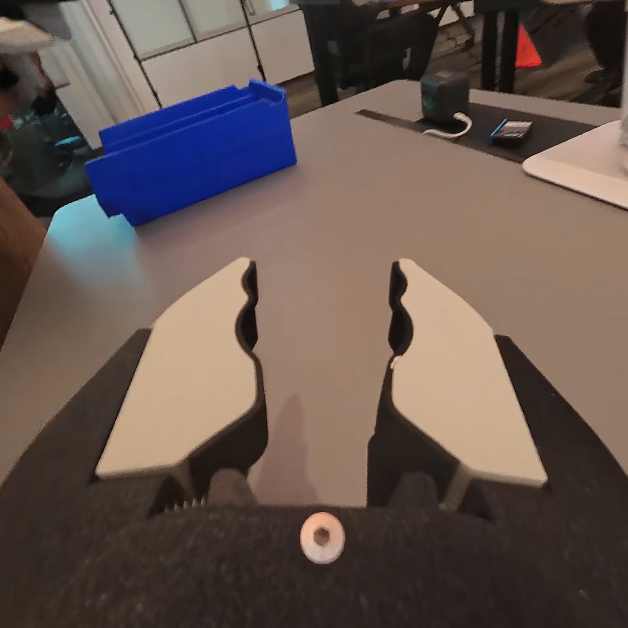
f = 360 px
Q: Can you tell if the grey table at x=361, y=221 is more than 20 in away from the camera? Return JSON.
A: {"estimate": false}
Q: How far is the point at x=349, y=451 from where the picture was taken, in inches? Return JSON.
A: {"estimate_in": 8.4}
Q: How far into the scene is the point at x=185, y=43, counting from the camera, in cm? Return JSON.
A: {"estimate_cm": 414.5}
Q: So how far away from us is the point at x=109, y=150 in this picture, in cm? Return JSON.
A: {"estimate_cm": 61.1}
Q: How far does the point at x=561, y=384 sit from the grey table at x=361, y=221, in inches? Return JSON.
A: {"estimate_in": 9.6}
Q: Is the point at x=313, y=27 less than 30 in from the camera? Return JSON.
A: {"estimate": false}
